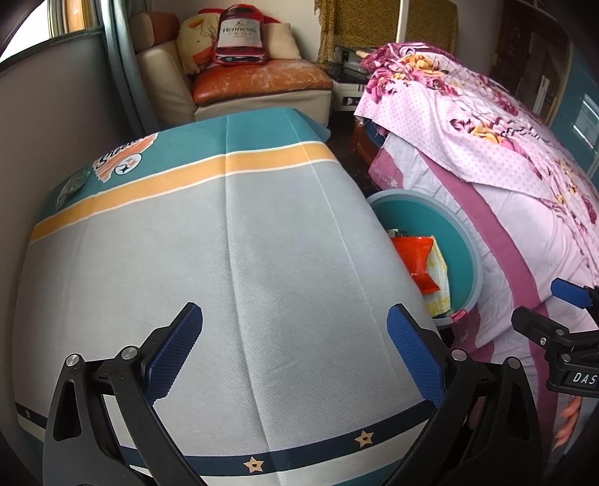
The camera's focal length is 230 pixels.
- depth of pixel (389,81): 485 millimetres
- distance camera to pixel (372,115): 601 millimetres
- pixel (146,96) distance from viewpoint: 616 millimetres
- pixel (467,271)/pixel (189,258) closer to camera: pixel (189,258)
